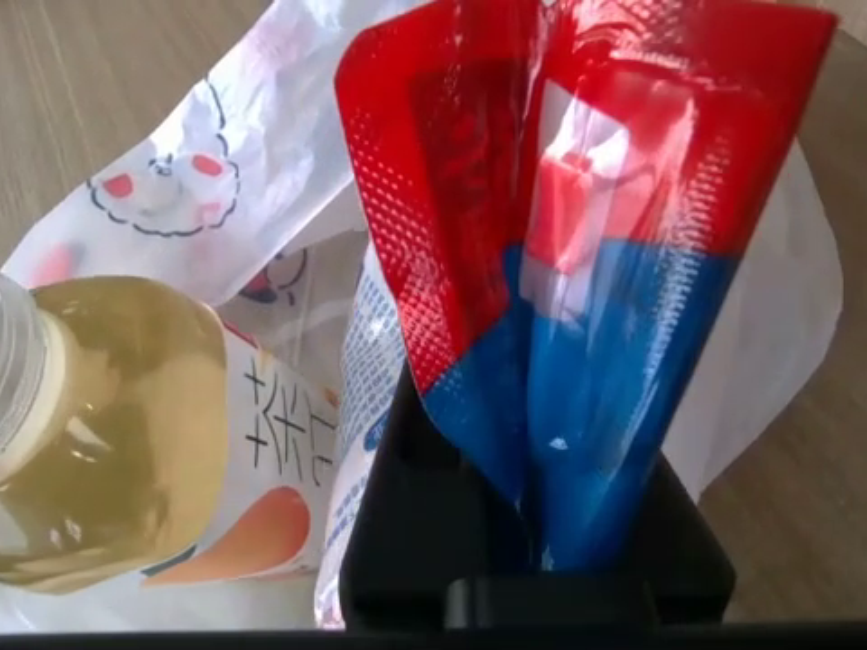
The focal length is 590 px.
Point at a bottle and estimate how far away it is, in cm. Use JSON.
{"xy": [53, 450], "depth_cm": 9.8}
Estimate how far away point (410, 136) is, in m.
0.057
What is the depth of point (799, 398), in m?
0.210
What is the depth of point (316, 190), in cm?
20.7
